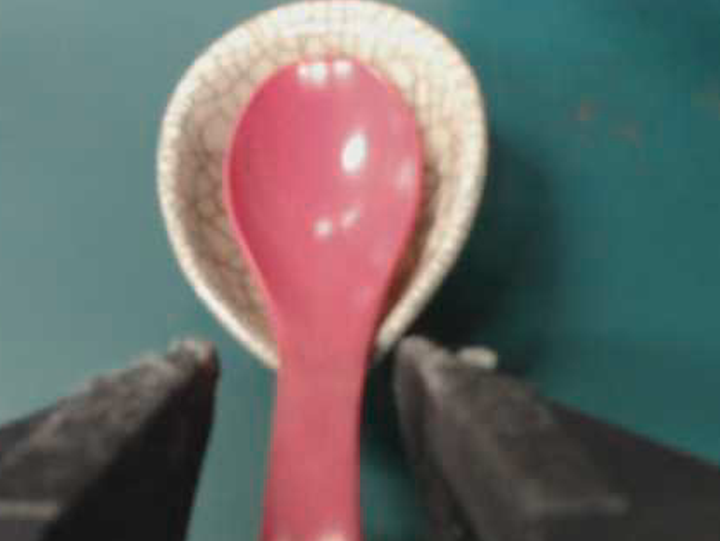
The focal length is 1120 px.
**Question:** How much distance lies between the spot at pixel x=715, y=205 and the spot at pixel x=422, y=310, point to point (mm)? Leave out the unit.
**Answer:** 64

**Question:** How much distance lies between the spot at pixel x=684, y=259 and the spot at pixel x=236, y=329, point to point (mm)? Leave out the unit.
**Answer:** 92

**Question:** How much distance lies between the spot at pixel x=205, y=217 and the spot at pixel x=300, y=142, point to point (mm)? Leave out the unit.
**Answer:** 24

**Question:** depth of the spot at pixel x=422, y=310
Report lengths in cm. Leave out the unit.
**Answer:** 22.2

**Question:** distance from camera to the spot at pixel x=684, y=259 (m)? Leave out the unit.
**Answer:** 0.224

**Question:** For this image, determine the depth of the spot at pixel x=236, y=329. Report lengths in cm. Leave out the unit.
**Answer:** 19.2

